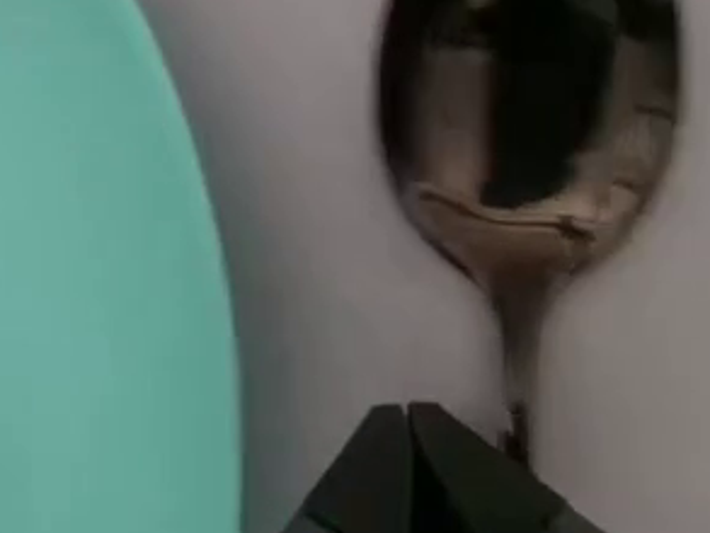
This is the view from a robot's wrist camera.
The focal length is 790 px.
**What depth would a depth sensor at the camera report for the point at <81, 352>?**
11.7 cm

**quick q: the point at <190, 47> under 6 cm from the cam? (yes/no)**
No

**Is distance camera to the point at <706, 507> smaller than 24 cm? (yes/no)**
Yes

